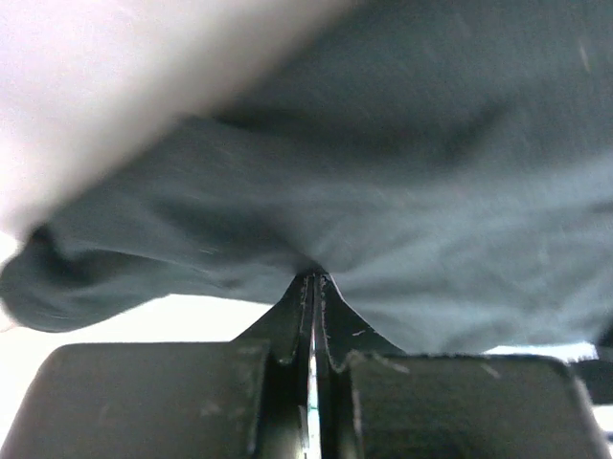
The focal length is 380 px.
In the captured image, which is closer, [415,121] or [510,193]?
[415,121]

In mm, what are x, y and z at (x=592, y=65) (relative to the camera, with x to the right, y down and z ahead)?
(64, -38, 85)

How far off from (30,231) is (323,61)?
4.44 inches

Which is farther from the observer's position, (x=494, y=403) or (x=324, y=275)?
(x=324, y=275)

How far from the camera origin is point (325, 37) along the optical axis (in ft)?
0.244

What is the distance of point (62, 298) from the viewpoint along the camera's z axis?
13.0cm

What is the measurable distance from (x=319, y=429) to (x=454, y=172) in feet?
0.260

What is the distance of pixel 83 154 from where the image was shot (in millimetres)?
99

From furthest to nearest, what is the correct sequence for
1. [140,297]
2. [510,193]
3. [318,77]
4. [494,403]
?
1. [140,297]
2. [510,193]
3. [318,77]
4. [494,403]

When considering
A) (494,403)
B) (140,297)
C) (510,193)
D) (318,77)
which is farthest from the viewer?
(140,297)

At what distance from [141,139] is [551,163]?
0.116m

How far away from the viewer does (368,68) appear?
3.19 inches

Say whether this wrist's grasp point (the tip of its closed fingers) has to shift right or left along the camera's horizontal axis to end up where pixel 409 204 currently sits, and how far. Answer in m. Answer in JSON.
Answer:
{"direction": "right", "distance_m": 0.031}

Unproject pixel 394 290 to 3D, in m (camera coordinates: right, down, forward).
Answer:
(0.040, 0.029, 0.180)

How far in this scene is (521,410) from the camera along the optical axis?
0.030 meters

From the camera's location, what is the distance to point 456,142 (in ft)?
0.334

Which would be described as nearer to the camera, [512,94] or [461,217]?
[512,94]

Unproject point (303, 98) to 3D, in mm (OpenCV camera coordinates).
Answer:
(-2, -30, 87)

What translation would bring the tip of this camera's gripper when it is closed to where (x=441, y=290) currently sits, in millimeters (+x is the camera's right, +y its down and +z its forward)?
(64, 11, 37)

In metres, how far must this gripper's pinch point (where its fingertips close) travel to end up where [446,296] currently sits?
0.083

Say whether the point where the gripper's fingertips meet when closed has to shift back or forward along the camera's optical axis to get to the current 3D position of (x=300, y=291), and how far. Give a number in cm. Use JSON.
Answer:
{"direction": "back", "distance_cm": 3.3}

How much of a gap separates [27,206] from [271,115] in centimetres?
8.8

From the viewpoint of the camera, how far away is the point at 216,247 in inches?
5.24

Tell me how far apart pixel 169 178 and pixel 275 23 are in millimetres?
53

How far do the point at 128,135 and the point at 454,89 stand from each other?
81 millimetres

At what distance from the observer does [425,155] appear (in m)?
0.104

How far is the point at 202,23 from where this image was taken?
70 mm
